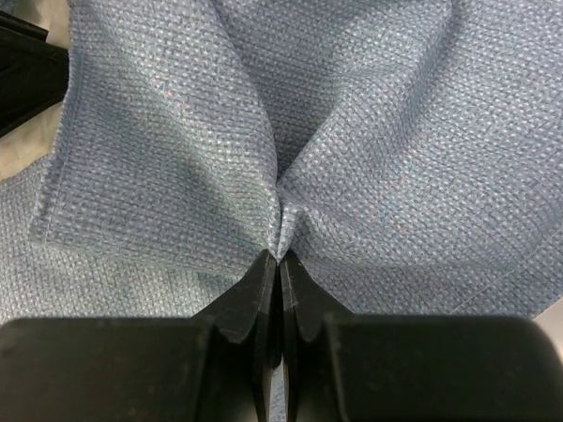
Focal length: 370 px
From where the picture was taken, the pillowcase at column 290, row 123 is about 6.3 inches away.
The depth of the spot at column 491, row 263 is 5.7 inches.
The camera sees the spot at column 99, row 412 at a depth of 1.2 inches.
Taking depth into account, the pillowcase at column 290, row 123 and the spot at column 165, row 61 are 2.2 inches apart.
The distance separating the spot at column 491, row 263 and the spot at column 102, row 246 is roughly 5.9 inches.
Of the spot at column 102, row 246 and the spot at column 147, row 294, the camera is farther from the spot at column 147, row 294.
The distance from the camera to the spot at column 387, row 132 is 5.5 inches.
